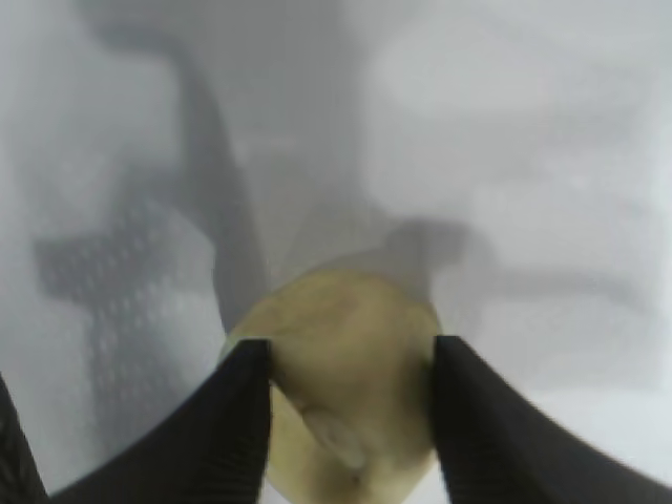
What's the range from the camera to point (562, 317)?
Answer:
about 15.4 cm
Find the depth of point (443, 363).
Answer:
about 10.7 cm
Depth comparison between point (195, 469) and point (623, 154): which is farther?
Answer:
point (623, 154)
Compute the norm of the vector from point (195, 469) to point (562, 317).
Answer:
about 11.7 cm
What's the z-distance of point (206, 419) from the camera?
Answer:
about 8.5 cm
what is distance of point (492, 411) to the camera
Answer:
about 8.6 cm
